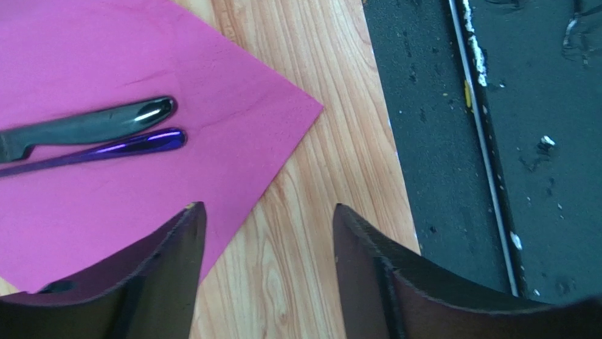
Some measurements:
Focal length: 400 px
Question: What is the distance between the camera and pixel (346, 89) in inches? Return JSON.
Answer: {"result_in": 7.3}

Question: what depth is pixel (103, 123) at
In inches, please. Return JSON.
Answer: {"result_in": 8.0}

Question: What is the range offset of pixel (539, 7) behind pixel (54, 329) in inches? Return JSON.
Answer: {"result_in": 4.7}

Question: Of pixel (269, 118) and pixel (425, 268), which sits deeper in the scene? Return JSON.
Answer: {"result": "pixel (269, 118)"}

